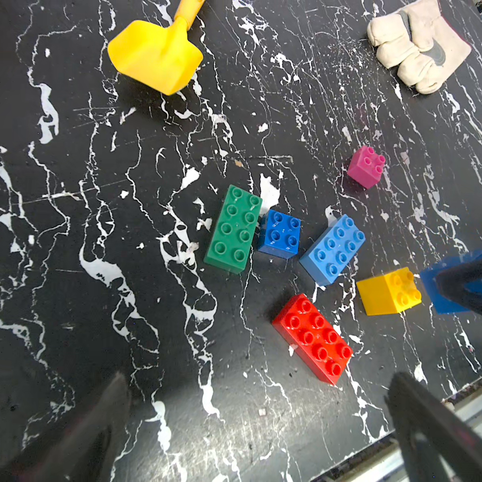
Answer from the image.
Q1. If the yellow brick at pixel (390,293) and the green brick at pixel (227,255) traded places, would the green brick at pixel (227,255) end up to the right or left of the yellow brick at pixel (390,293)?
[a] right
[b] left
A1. [a] right

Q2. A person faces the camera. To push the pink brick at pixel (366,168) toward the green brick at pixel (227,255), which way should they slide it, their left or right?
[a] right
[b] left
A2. [a] right

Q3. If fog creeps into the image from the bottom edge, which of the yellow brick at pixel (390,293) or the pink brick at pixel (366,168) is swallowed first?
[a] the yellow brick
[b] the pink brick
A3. [a] the yellow brick

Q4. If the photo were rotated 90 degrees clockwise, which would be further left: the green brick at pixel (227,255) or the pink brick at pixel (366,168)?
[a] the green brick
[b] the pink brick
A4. [a] the green brick

